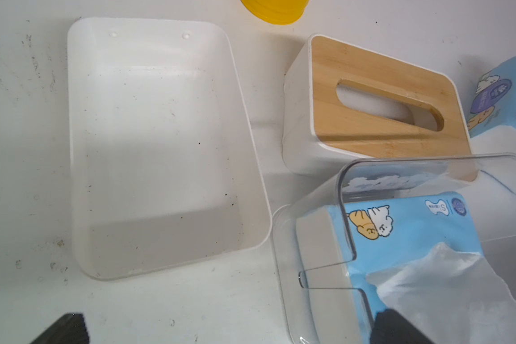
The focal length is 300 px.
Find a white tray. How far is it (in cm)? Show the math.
Location: (169, 193)
Edges: (166, 20), (172, 265)
Size in the image = √((172 − 166)² + (265 − 20)²) = 245 px
Real size ≈ 18.8 cm
Depth = focal length × real size ÷ size in the image = 300 × 18.8 ÷ 245 = 23.0 cm
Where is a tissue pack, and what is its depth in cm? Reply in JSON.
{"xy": [512, 111], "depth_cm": 33.0}
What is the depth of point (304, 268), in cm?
25.2
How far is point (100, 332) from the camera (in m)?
0.206
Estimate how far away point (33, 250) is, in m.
0.213
